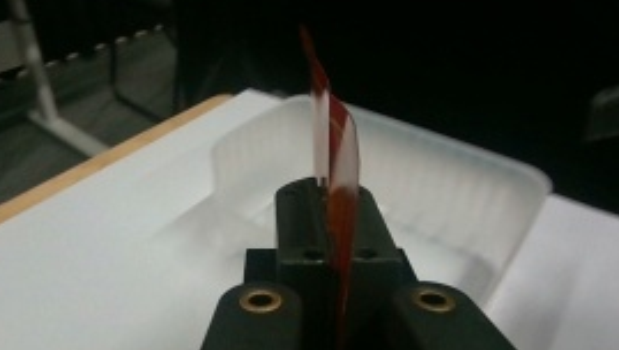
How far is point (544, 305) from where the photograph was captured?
399mm

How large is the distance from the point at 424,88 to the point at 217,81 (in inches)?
26.44

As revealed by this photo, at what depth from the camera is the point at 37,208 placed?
464 mm

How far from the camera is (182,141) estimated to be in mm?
579

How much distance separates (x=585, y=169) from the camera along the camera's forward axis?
42.76 inches

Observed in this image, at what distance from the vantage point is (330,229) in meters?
0.090

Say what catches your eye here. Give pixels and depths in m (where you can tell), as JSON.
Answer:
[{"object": "white table sheet", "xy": [17, 309], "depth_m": 0.364}, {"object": "clear plastic tray", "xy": [429, 187]}, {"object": "orange snack bag", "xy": [337, 160]}]

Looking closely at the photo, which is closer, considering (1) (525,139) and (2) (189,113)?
(2) (189,113)

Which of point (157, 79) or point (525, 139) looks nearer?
point (525, 139)

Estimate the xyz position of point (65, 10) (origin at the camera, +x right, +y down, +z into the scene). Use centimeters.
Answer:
(-112.8, -76.0, 226.5)

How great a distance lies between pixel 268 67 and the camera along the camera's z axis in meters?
1.709

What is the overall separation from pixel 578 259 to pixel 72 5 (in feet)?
7.983

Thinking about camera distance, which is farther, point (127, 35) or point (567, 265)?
point (127, 35)

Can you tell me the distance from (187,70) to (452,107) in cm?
87.7

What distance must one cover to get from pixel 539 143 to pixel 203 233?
0.930 meters

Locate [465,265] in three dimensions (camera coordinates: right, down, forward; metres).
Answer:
(0.132, 0.078, 0.431)

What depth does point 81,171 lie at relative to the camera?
54.7 centimetres

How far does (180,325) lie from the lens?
0.362 metres
